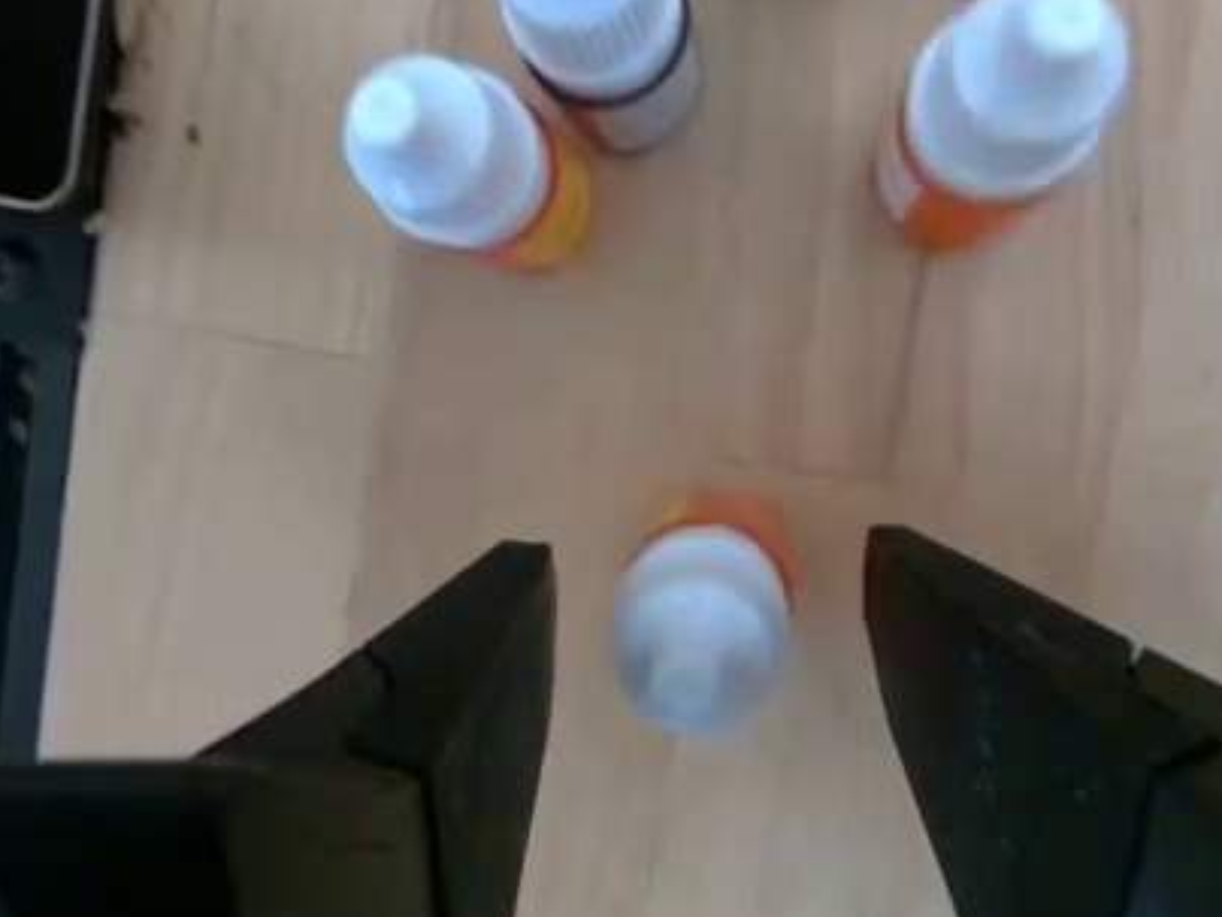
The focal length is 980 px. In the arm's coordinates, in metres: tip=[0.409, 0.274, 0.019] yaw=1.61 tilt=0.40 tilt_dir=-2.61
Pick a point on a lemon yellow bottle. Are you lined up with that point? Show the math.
Lemon yellow bottle: at (697, 621)
Spot straight below the gripper: (713, 561)
Error right in the picture: about 0.001 m
Error up in the picture: about -0.002 m
Picture right, in the arm's axes = (cos(yaw), sin(yaw)) = (cos(1.61), sin(1.61)) = (-0.039, 0.999)
Picture up, in the arm's axes = (-sin(yaw), cos(yaw)) = (-0.999, -0.039)
Move = error right * picture right + error up * picture up = 0.001 * (-0.039, 0.999) + (-0.002) * (-0.999, -0.039) = (0.002, 0.001) m
Goal = tip + move = (0.409, 0.274) + (0.002, 0.001) = (0.411, 0.275) m
Distance to move = sqrt(0.002^2 + 0.001^2) = 0.002 m
Lined up (within 0.02 m)? 0.002 < 0.02, so yes
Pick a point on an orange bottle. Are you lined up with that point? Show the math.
Orange bottle: at (1008, 89)
Spot straight below the gripper: (713, 561)
Error right in the picture: about 0.026 m
Error up in the picture: about 0.043 m
Picture right, in the arm's axes = (cos(yaw), sin(yaw)) = (cos(1.61), sin(1.61)) = (-0.039, 0.999)
Picture up, in the arm's axes = (-sin(yaw), cos(yaw)) = (-0.999, -0.039)
Move = error right * picture right + error up * picture up = 0.026 * (-0.039, 0.999) + 0.043 * (-0.999, -0.039) = (-0.044, 0.024) m
Goal = tip + move = (0.409, 0.274) + (-0.044, 0.024) = (0.365, 0.298) m
Distance to move = sqrt((-0.044)^2 + 0.024^2) = 0.050 m
Lined up (within 0.02 m)? 0.050 >= 0.02, so no
